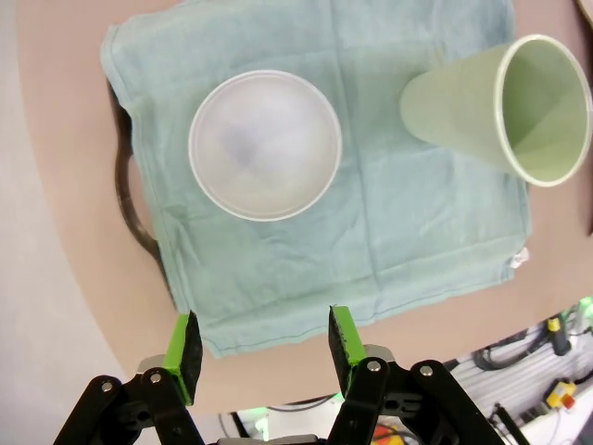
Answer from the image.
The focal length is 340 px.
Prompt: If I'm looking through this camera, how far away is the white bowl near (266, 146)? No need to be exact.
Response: 289 millimeters

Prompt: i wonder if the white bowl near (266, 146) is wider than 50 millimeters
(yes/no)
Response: yes

